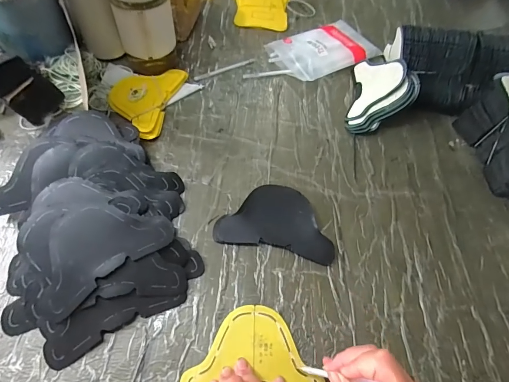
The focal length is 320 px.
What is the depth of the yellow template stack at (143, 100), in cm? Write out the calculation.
Opposite edges: (175, 69), (141, 138)
Physical span ≈ 11.6 cm
Apparent span = √((175 − 141)² + (138 − 69)²) = 77 px
Distance from the camera = focal length × physical span / apparent span = 320 × 11.6 / 77 = 48.2 cm
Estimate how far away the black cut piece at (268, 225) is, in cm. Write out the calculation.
Opposite edges: (215, 223), (334, 248)
Physical span ≈ 14.9 cm
Apparent span = √((334 − 215)² + (248 − 223)²) = 122 px
Distance from the camera = focal length × physical span / apparent span = 320 × 14.9 / 122 = 39.1 cm
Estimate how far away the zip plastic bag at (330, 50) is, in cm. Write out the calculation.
Opposite edges: (269, 62), (359, 33)
Physical span ≈ 16.6 cm
Apparent span = √((359 − 269)² + (62 − 33)²) = 95 px
Distance from the camera = focal length × physical span / apparent span = 320 × 16.6 / 95 = 55.9 cm
